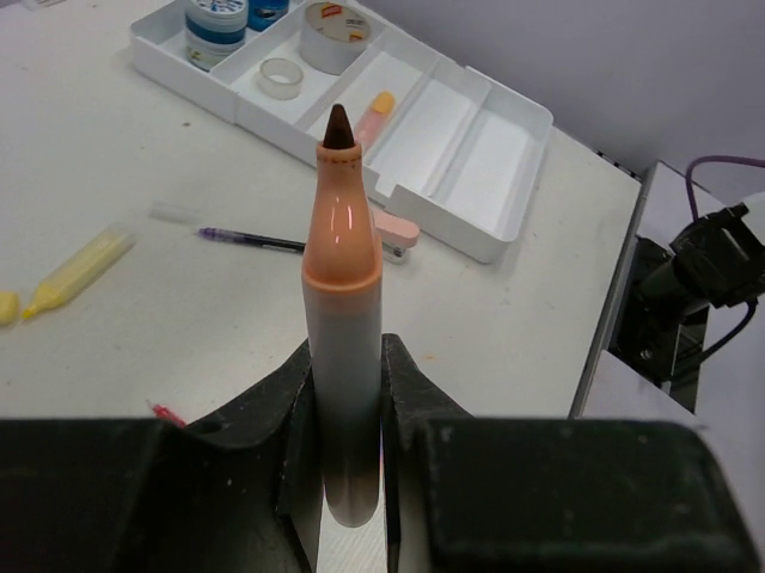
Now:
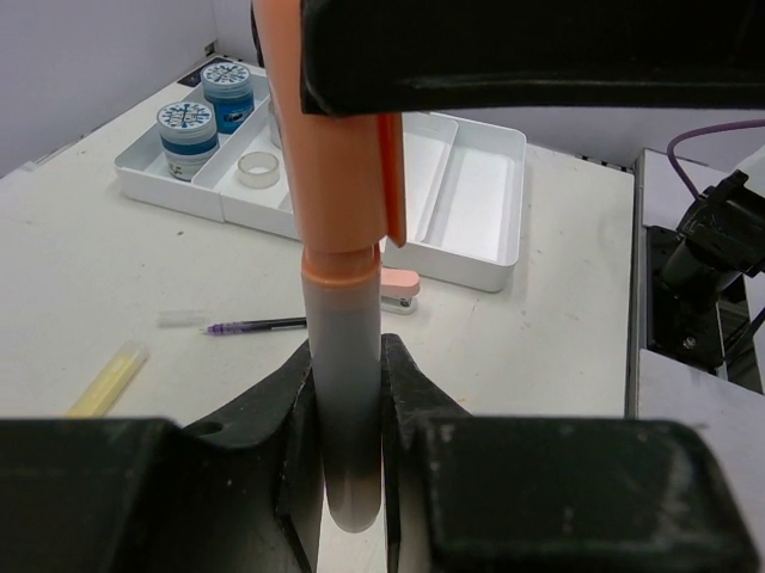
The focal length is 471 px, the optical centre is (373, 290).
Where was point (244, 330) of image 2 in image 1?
[235, 240]
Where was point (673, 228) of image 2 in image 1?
[664, 245]
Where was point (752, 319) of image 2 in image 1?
[704, 349]
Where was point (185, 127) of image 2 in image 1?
[215, 10]
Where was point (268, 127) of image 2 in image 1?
[299, 34]
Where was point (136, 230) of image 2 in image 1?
[141, 109]
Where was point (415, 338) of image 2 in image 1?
[400, 288]
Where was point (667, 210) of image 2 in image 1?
[663, 226]
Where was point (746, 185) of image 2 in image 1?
[743, 219]
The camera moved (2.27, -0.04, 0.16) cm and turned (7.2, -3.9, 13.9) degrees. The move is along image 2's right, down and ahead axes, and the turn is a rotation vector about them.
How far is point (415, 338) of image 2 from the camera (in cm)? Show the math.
Same point in image 1: (400, 288)
Lens distortion: small
Corrected for the turn = (400, 288) rotated by (-7.2, 3.9, -13.9) degrees = (438, 337)
Disparity in x = 438 - 415 = 23 px
Pixels from centre = 438 - 373 = 65 px
Depth = (focal length · move right - pixels from centre · move ahead) / disparity = (471 · 2.27 - 65 · 0.16) / 23 = (1069.17 - 10.4) / 23 = 1058.77 / 23 = 46.0 cm
